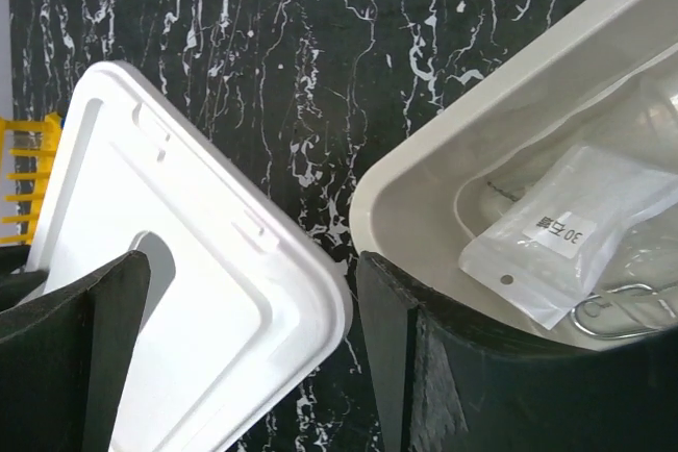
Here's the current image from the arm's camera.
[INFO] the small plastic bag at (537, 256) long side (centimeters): 9.2
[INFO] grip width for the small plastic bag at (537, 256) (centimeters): 5.3
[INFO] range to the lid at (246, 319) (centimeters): 24.1
